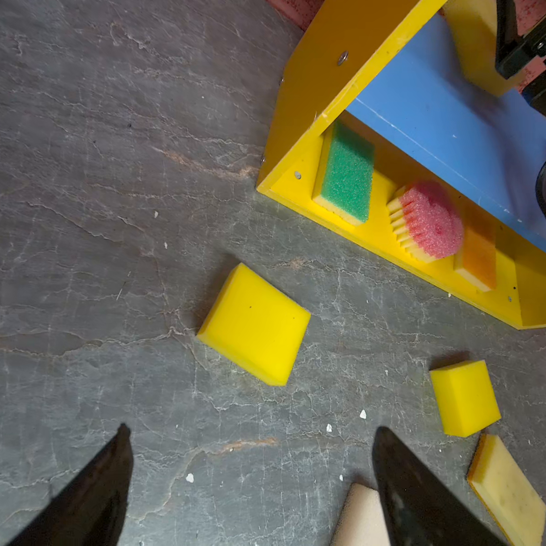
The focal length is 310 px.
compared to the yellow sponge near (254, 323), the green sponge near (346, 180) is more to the right in this shot.
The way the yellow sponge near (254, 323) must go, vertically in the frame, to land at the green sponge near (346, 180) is up.
